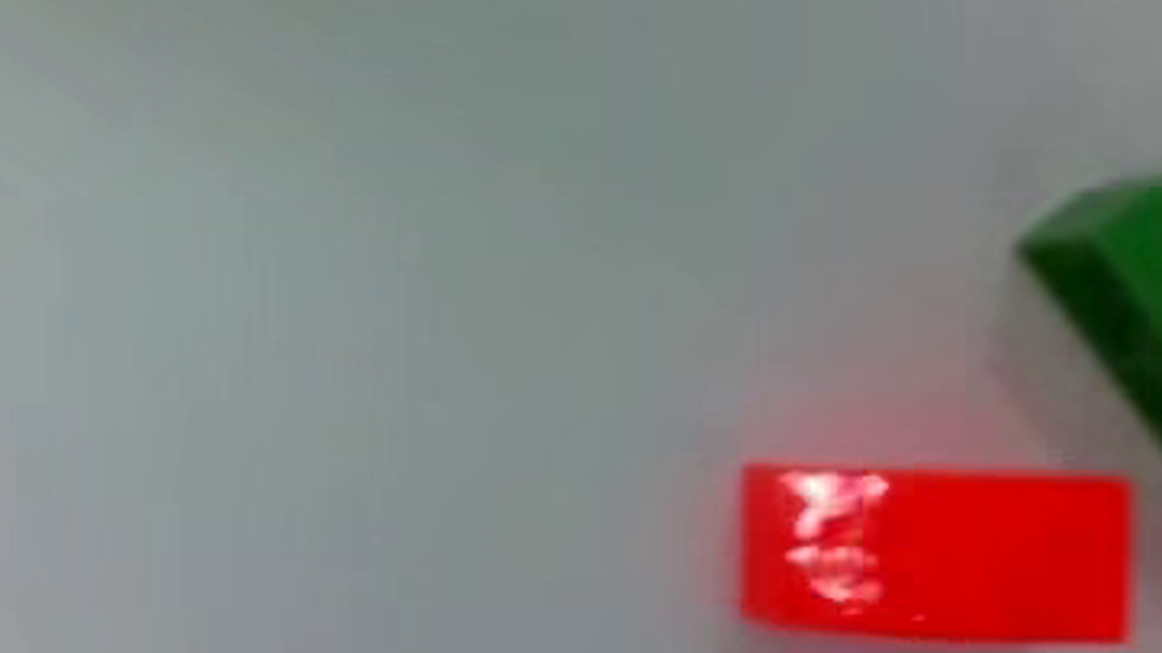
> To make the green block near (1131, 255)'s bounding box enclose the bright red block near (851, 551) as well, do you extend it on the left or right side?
left
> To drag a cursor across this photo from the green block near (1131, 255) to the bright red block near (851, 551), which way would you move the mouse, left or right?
left
